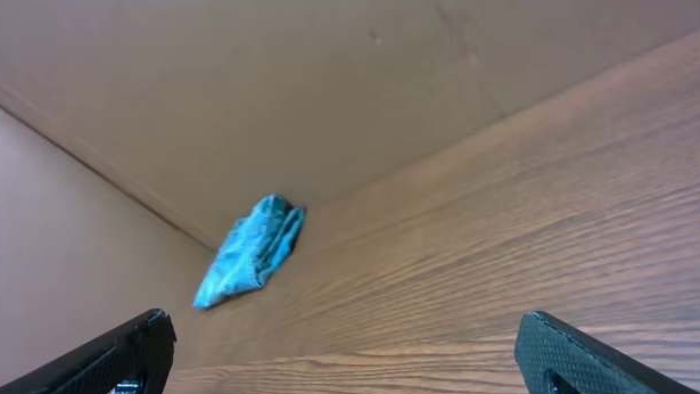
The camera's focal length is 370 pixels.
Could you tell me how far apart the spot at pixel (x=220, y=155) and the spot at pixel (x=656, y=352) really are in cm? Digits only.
76.8
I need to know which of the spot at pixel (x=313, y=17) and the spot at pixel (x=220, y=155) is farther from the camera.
spot at pixel (x=220, y=155)
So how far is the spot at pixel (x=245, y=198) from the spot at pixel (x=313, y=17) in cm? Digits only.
47.2
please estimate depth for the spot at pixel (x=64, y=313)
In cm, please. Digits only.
83.7
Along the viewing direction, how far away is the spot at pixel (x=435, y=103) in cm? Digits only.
59.0
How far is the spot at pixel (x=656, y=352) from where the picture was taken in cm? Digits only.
23.6
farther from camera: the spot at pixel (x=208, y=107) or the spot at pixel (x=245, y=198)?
spot at pixel (x=245, y=198)
